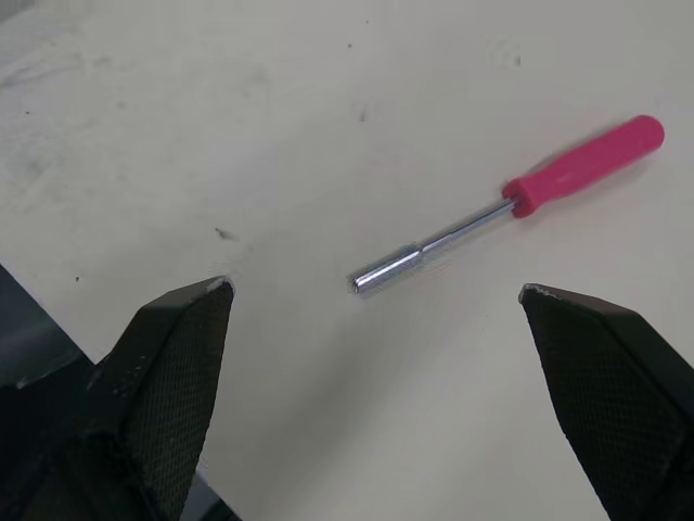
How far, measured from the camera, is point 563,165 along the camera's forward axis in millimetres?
200

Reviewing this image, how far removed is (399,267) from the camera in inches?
7.47

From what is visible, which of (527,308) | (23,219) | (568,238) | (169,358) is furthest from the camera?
(568,238)

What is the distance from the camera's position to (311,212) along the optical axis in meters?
0.189

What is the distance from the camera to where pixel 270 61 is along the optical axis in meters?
0.200

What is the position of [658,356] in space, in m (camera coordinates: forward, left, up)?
(0.064, -0.048, -0.014)

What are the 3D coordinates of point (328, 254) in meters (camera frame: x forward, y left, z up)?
(0.187, 0.007, 0.004)

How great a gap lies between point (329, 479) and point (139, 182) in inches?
5.74

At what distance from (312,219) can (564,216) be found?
12.3 cm

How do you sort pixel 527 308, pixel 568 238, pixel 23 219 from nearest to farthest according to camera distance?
pixel 527 308
pixel 23 219
pixel 568 238

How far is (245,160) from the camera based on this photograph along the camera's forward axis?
7.48 inches

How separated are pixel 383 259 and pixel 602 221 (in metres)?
0.114

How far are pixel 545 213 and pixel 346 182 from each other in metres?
0.098

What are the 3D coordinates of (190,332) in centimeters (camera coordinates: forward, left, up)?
(7.5, 2.7, -1.2)

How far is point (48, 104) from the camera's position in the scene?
183 mm

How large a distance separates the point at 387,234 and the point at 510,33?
134 millimetres

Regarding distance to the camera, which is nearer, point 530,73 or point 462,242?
point 462,242

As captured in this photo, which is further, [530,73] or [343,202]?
[530,73]

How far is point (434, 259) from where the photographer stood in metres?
0.193

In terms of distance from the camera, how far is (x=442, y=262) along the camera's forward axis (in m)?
0.193

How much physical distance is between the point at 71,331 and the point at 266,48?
0.499 ft

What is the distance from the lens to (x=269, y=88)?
198 mm

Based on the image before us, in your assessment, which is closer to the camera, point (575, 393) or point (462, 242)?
point (575, 393)
